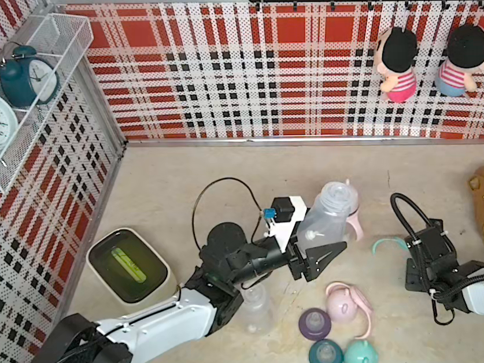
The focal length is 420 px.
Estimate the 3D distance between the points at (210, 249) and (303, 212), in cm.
14.9
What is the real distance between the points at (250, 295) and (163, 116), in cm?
67.4
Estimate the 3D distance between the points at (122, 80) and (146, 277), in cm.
53.6
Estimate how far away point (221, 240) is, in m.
0.627
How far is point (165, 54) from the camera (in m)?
1.061
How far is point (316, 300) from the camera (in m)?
0.925
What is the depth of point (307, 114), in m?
1.240
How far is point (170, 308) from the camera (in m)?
0.567
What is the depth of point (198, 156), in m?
1.229
